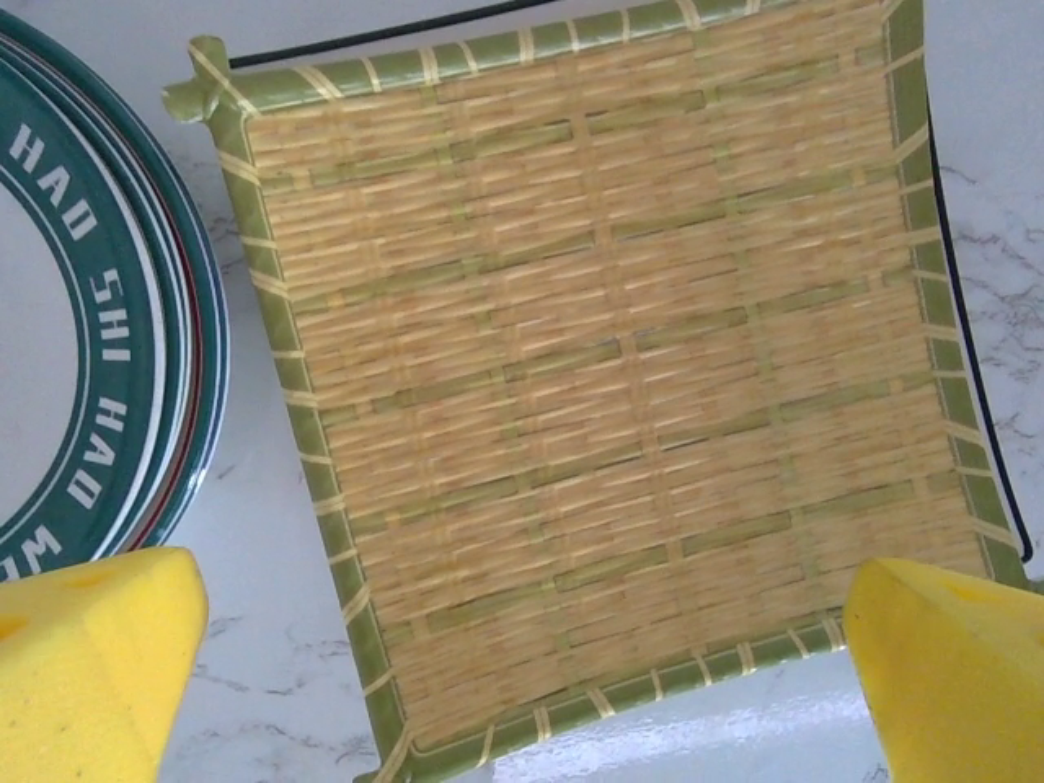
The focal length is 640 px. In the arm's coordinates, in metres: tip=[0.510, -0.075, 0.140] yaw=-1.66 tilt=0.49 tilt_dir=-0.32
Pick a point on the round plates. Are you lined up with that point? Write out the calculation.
Round plates: at (82, 325)
Going straight down, the gripper lands at: (488, 469)
Offset right in the image ≈ -0.112 m
Offset up in the image ≈ 0.042 m
Image right, in the arm's axes = (cos(yaw), sin(yaw)) = (cos(-1.66), sin(-1.66)) = (-0.089, -0.996)
Image up, in the arm's axes = (-sin(yaw), cos(yaw)) = (0.996, -0.089)
Move = offset right × image right + offset up × image up = -0.112 × (-0.089, -0.996) + 0.042 × (0.996, -0.089) = (0.052, 0.108) m
Target = tip + move = (0.510, -0.075) + (0.052, 0.108) = (0.562, 0.033) m
Distance to move = √(0.052² + 0.108²) = 0.120 m
Lined up (within 0.02 m)? 0.120 ≥ 0.02, so no
